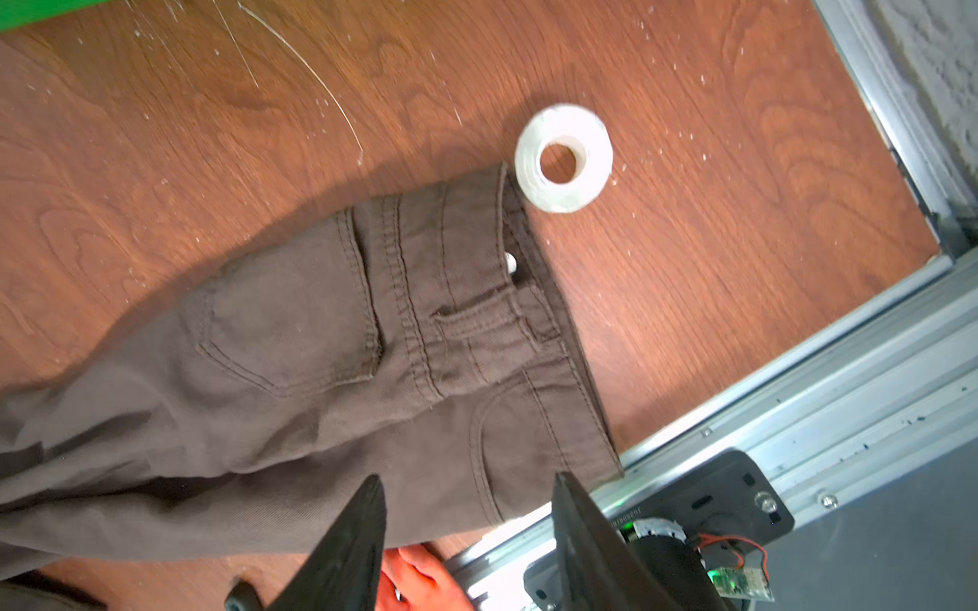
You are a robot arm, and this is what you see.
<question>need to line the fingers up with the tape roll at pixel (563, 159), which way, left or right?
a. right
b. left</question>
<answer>a.</answer>
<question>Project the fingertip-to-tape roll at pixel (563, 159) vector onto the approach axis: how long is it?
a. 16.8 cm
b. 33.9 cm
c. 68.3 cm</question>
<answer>a.</answer>
